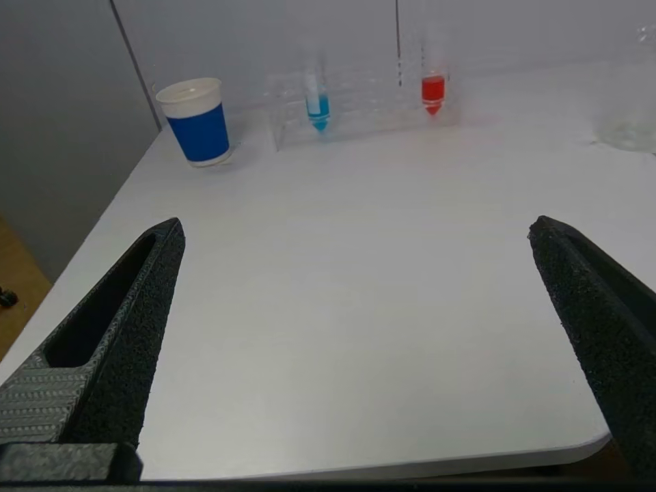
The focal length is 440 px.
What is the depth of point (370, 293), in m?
0.344
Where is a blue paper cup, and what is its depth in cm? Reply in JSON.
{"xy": [188, 100], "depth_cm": 50.8}
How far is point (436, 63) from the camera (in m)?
0.680
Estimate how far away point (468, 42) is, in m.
0.661
